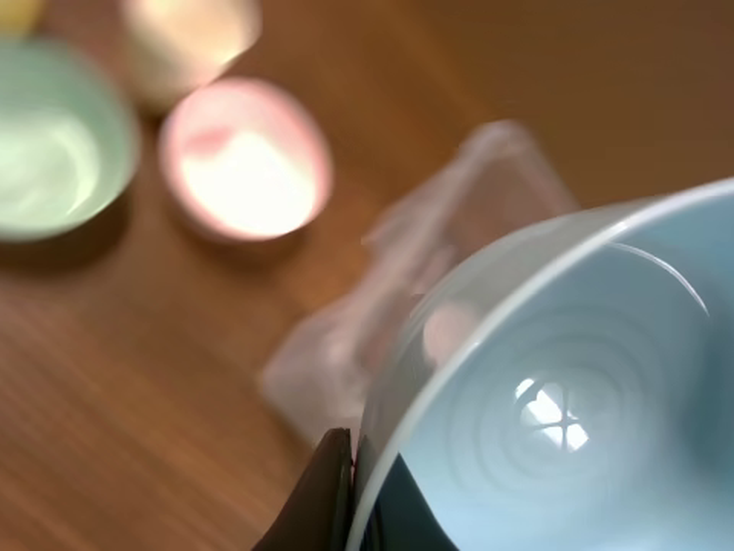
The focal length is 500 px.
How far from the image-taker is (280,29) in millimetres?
446

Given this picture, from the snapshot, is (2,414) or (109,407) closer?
(2,414)

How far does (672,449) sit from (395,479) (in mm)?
94

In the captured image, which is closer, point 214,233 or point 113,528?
point 113,528

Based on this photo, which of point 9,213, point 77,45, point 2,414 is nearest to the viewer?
point 2,414

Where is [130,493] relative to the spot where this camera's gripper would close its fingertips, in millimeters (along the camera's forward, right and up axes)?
(199, -140, -97)

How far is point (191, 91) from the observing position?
0.353m

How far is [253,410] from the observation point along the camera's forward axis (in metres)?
0.350

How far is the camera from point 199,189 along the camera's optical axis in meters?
0.363

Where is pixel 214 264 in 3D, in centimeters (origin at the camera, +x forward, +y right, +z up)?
(35.9, -11.0, 0.8)

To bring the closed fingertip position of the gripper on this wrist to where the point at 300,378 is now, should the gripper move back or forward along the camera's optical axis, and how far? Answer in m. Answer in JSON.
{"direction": "forward", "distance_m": 0.250}

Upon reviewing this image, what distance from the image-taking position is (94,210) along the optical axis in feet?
0.982

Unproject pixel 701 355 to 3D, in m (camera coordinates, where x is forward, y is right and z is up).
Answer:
(0.122, 0.082, -0.020)

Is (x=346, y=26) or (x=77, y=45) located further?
(x=346, y=26)

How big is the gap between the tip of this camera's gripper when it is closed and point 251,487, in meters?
0.277

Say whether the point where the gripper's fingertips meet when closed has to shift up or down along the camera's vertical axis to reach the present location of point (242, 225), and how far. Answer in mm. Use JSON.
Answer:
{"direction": "up", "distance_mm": 71}

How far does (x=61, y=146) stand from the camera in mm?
315

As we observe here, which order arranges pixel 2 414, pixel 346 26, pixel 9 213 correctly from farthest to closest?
1. pixel 346 26
2. pixel 9 213
3. pixel 2 414

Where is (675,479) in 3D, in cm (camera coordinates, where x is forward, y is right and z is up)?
(12.8, 7.9, -5.3)

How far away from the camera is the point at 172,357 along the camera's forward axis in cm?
32.6

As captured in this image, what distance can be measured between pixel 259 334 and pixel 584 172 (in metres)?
0.471

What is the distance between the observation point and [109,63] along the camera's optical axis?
0.346 m

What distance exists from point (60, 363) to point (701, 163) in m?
0.633

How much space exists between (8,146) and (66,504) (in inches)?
8.45

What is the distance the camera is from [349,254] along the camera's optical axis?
43.2 centimetres

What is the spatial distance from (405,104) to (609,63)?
21.8 cm

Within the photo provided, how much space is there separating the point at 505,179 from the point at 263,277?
0.219 m
